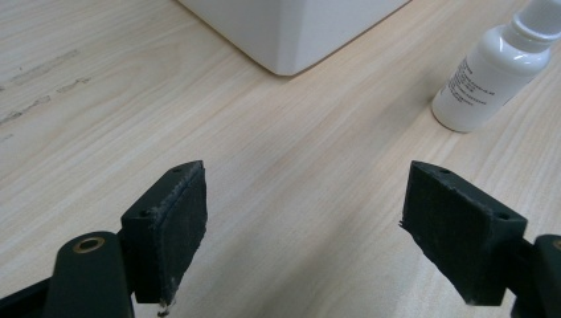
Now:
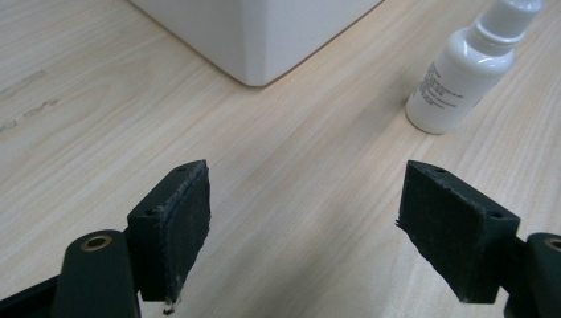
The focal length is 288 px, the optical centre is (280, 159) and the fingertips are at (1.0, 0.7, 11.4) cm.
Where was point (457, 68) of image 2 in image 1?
[491, 64]
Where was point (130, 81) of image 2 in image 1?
[161, 64]
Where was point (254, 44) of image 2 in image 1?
[289, 32]
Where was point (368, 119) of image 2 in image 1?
[394, 114]
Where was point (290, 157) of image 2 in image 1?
[317, 145]
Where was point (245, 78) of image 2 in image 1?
[274, 67]
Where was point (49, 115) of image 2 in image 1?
[81, 93]
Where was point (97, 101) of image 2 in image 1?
[128, 82]
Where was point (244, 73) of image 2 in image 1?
[274, 62]
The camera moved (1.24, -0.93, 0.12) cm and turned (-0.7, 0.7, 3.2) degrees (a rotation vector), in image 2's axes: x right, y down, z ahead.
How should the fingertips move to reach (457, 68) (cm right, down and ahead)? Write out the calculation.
Match in image 1: (491, 64)
Lens distortion: small
With the camera's turn undone = (491, 64) rotated by (0.7, -0.7, -3.2) degrees = (481, 49)
Parallax in x = 481 − 457 = 24 px
Pixels from centre = 481 − 280 = 201 px
Depth = (focal length × move right − pixels from centre × move ahead) ÷ parallax = (288 × 1.24 − 201 × 0.12) ÷ 24 = (357.12 − 24.12) ÷ 24 = 333 ÷ 24 = 13.9 cm
Right of the camera = (x − centre x) × depth ÷ focal length = (457 − 280) × 13.9 ÷ 288 = 8.5 cm
Down from the camera = (y − centre y) × depth ÷ focal length = (68 − 159) × 13.9 ÷ 288 = -4.4 cm
Offset = (right, down, depth) − fingertips = (8.5, -4.4, 13.9) − (1.0, 0.7, 11.4) = (7.5, -5.1, 2.5) cm
Between the fingers? no
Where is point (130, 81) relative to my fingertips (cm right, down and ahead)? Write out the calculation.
Match in image 1: (161, 64)
Lens distortion: small
With the camera's turn undone = (161, 64) rotated by (0.7, -0.7, -3.2) degrees = (151, 67)
Parallax in x = 151 − 130 = 21 px
Pixels from centre = 151 − 280 = -129 px
Depth = (focal length × move right − pixels from centre × move ahead) ÷ parallax = (288 × 1.24 − (-129) × 0.12) ÷ 21 = (357.12 − (-15.48)) ÷ 21 = 372.6 ÷ 21 = 17.7 cm
Right of the camera = (x − centre x) × depth ÷ focal length = (130 − 280) × 17.7 ÷ 288 = -9.2 cm
Down from the camera = (y − centre y) × depth ÷ focal length = (81 − 159) × 17.7 ÷ 288 = -4.8 cm
Offset = (right, down, depth) − fingertips = (-9.2, -4.8, 17.7) − (1.0, 0.7, 11.4) = (-10.2, -5.5, 6.3) cm
Between the fingers? no
